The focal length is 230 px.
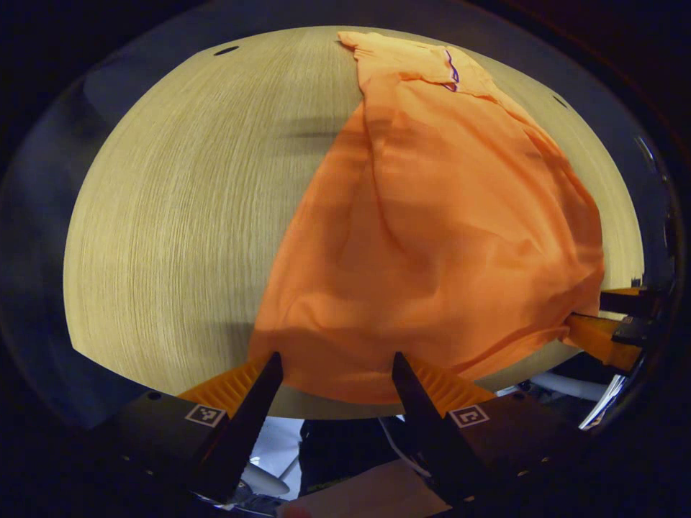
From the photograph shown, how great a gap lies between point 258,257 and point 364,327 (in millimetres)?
90

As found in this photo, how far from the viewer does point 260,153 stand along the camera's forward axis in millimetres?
162

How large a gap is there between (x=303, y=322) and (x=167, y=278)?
12.2cm

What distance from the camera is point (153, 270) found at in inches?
5.80

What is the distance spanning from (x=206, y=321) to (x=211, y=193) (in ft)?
0.374

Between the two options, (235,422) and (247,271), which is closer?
(235,422)

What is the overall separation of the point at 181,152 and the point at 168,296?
15.8 cm

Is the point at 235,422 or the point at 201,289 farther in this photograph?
the point at 201,289

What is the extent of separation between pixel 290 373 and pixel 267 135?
0.217 meters

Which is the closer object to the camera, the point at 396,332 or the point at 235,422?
the point at 235,422

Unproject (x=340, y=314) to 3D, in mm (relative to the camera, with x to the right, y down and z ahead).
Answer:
(-3, 41, 146)

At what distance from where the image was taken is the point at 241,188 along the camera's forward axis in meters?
0.157

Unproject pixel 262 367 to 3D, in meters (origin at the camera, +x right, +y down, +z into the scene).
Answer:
(-0.049, 0.073, 0.117)

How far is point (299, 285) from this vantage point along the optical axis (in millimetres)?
152

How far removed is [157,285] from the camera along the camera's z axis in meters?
0.146

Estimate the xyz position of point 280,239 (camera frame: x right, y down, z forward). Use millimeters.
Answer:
(-45, -15, 154)

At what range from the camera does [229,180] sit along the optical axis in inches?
6.23

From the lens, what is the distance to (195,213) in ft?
0.506

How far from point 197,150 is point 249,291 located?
163 millimetres

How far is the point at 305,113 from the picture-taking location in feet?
0.553

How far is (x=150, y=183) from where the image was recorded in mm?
158
